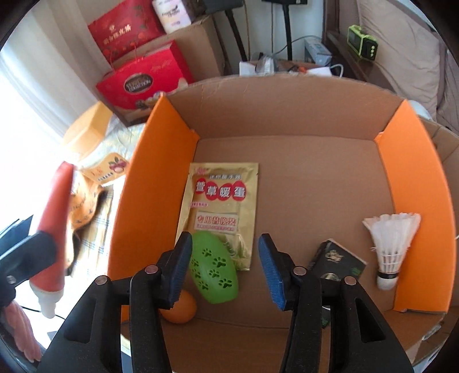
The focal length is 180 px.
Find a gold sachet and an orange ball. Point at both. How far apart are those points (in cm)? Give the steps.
Gold sachet: at (222, 207), depth ~ 19.4 cm
Orange ball: at (180, 308), depth ~ 13.4 cm
Gap in the image plane ~ 10.0 cm
Depth gap = 19.4 - 13.4 = 6.0 cm
Total distance = sqrt(gap in the image plane**2 + depth gap**2) = sqrt(10.0**2 + 6.0**2) = 11.7 cm
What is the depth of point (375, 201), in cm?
15.5
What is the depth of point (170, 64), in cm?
41.1
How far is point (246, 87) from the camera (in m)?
0.16
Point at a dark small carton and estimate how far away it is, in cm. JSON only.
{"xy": [335, 261], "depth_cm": 12.4}
